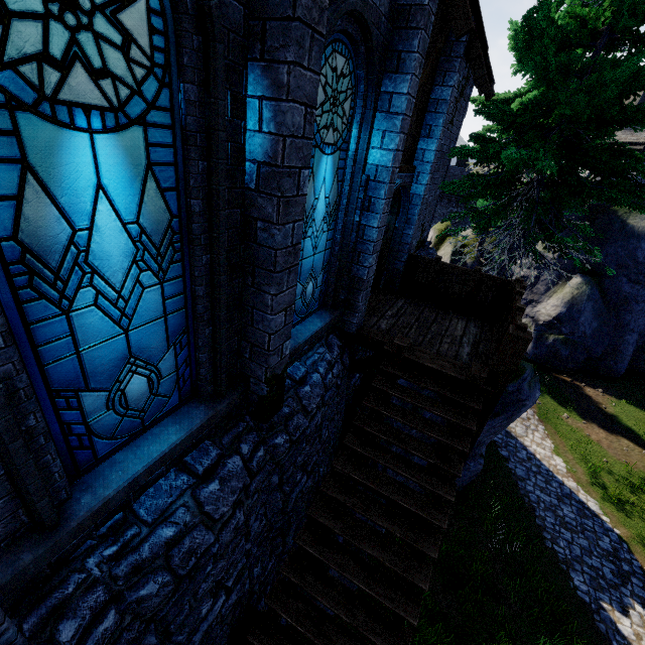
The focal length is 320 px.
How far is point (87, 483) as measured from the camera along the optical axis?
8.69 ft

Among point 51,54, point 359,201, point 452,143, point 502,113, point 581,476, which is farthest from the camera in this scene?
point 581,476

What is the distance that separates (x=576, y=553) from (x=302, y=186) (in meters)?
15.7

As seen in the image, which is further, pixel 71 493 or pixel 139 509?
pixel 139 509

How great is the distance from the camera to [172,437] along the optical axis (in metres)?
3.21

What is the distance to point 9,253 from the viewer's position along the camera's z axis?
68.9 inches

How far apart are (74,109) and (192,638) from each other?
5.18 meters

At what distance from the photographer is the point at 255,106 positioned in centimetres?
270

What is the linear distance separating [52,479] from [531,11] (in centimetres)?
1174

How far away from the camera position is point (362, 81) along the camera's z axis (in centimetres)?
428

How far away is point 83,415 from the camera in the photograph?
97.2 inches

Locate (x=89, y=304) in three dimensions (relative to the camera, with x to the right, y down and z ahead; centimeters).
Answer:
(-161, -12, 222)

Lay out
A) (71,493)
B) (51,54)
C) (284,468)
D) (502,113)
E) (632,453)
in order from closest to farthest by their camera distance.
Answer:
(51,54) → (71,493) → (284,468) → (502,113) → (632,453)

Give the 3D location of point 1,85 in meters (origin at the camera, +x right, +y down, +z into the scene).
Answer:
(-1.50, -1.11, 1.51)

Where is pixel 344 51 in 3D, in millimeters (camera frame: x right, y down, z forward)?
(255, -3191, 3803)

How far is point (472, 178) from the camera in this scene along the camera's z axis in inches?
356

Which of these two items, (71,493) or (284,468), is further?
(284,468)

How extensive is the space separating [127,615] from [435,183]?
12.2 m

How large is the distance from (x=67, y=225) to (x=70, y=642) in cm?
311

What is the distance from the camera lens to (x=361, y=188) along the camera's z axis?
5352 millimetres

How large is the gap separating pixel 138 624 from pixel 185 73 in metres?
4.60

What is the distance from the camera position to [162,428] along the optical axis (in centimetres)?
321

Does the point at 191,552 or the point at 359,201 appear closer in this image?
the point at 191,552
